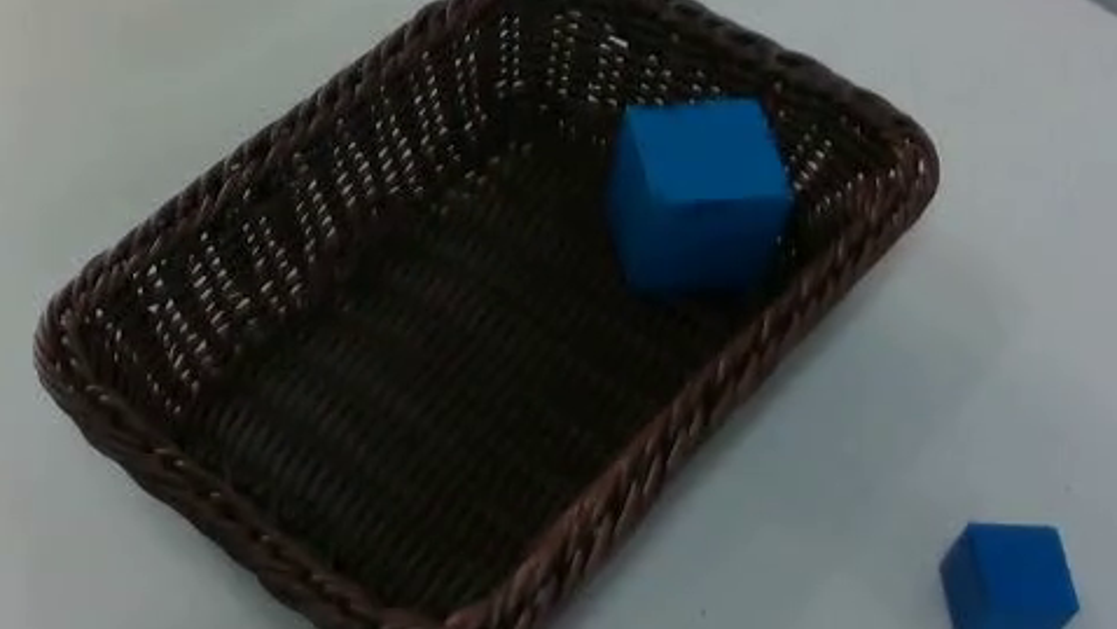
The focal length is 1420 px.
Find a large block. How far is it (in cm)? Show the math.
Location: (697, 195)
Edge pixels: (701, 101), (701, 291)
Span in pixels = 291 - 101 = 190 px
Real span ≈ 6.9 cm
Distance from the camera = focal length · real span / span in pixels = 1420 · 6.9 / 190 = 51.6 cm
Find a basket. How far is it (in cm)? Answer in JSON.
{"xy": [255, 164], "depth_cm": 50.0}
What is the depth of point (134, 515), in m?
0.49
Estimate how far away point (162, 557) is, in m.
0.48
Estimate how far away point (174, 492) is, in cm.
41.8
